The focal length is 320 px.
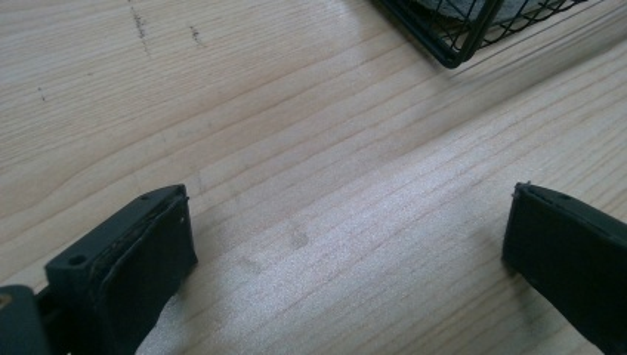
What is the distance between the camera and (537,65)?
0.429 feet

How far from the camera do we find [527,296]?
92 mm

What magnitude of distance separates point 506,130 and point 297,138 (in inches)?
3.01

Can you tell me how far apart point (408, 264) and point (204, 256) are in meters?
0.062

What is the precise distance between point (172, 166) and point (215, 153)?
0.015 m

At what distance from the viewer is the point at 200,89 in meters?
0.126

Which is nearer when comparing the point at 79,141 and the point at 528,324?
the point at 528,324

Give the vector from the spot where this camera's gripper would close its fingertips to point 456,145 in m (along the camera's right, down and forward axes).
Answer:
(0.041, -0.019, 0.001)

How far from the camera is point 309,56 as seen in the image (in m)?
0.134

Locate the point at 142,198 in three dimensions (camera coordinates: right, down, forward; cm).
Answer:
(-4.0, 0.5, 7.5)

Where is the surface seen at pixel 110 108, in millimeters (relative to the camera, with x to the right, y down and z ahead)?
(-78, -26, 122)

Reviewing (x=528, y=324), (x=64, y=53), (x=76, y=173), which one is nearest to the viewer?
(x=528, y=324)

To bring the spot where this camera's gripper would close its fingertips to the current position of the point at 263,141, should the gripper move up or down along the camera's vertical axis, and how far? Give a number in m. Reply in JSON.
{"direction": "up", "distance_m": 0.021}

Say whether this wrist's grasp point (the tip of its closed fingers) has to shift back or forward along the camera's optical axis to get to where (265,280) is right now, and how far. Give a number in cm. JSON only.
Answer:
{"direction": "back", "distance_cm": 1.8}

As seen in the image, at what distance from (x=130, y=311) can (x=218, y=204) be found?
4.7cm

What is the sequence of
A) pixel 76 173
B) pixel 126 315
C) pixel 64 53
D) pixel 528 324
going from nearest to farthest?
pixel 126 315 → pixel 528 324 → pixel 76 173 → pixel 64 53

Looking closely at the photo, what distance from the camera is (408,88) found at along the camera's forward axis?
0.414 feet

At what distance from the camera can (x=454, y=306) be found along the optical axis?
9.1 centimetres

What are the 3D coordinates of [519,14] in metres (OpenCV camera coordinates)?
(0.085, -0.067, 0.131)

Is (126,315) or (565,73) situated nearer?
(126,315)

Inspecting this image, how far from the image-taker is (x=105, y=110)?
0.400 ft

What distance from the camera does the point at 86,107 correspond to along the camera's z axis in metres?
0.123

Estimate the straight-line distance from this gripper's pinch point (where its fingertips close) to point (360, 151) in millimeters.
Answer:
18

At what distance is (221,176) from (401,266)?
65 millimetres

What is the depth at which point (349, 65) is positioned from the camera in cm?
13.1

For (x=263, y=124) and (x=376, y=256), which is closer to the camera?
(x=376, y=256)

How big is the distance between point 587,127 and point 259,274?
12.8 cm
